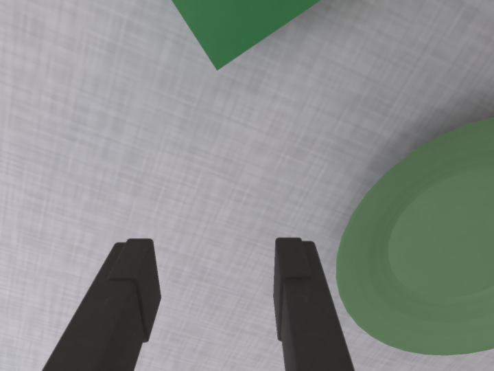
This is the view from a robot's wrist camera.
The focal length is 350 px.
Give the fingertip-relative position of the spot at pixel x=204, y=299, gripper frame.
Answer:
left 1.8cm / down 9.6cm / forward 8.8cm
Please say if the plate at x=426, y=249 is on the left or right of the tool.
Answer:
right
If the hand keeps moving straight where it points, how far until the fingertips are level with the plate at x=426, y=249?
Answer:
8.4cm
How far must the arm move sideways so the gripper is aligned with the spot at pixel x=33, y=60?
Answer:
left 9.2cm
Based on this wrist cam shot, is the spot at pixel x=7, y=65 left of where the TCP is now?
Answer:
yes
